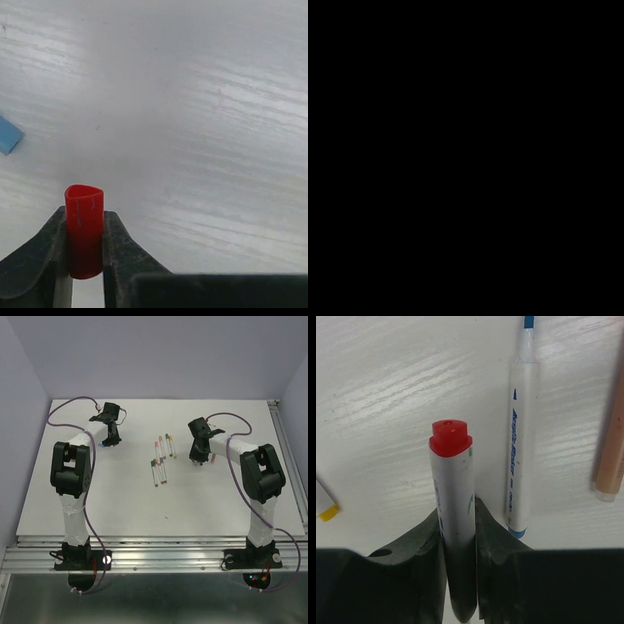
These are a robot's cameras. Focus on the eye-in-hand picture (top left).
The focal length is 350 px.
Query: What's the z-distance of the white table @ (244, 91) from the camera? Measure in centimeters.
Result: 16 cm
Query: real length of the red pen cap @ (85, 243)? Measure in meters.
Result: 0.03 m
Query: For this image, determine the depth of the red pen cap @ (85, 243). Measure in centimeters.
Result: 12 cm
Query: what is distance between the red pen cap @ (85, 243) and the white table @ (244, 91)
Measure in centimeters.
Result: 10 cm
